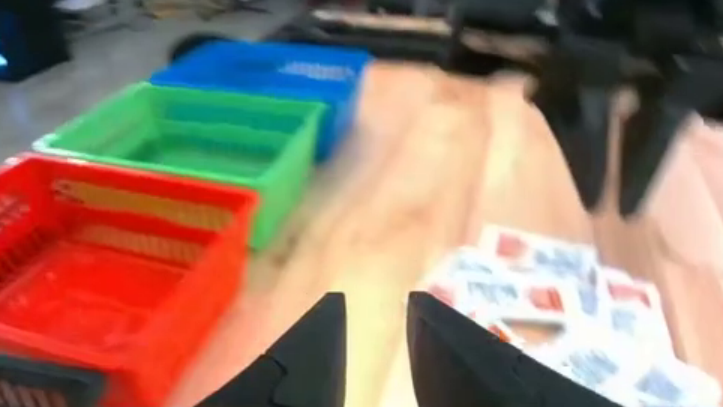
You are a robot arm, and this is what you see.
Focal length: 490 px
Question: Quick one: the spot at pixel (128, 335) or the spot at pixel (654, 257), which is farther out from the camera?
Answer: The spot at pixel (654, 257)

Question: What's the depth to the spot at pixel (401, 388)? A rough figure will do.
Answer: 214 mm

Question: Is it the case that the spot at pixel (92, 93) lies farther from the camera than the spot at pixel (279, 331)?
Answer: Yes

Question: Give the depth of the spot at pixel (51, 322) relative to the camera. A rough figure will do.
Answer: 238 mm

